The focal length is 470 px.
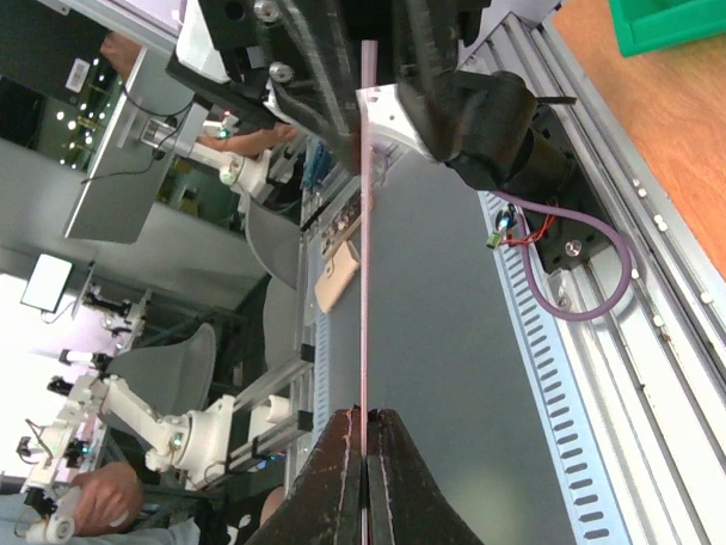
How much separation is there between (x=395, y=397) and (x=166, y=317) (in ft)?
11.43

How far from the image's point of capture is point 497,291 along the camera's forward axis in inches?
19.17

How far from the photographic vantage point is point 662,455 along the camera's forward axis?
312 millimetres

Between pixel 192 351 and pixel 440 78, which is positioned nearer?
pixel 440 78

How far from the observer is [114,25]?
1.976 ft

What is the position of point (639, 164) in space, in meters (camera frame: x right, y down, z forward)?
(0.239, -0.093, 0.401)

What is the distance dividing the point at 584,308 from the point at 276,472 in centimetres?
65.5

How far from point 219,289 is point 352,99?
377.6cm

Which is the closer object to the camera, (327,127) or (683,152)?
(327,127)

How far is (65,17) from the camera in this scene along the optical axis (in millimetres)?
728

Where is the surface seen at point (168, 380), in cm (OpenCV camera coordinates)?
(-69.2, 38.5, 167.2)

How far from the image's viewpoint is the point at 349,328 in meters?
0.72

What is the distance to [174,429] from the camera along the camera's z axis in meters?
0.88

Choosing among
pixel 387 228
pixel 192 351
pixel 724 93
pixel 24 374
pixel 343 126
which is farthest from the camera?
pixel 24 374

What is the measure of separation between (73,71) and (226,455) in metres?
0.72

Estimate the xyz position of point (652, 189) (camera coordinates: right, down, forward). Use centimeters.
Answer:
(24.0, -6.9, 38.5)

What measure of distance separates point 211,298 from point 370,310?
326.8cm

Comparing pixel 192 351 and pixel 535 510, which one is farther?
pixel 192 351

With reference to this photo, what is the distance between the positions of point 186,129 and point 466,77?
58.6 cm

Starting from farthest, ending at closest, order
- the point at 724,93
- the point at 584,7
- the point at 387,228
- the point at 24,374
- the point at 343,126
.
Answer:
1. the point at 24,374
2. the point at 387,228
3. the point at 584,7
4. the point at 724,93
5. the point at 343,126

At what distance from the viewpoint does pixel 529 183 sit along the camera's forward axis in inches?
16.78

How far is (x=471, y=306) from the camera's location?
512mm

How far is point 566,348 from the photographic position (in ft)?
1.31
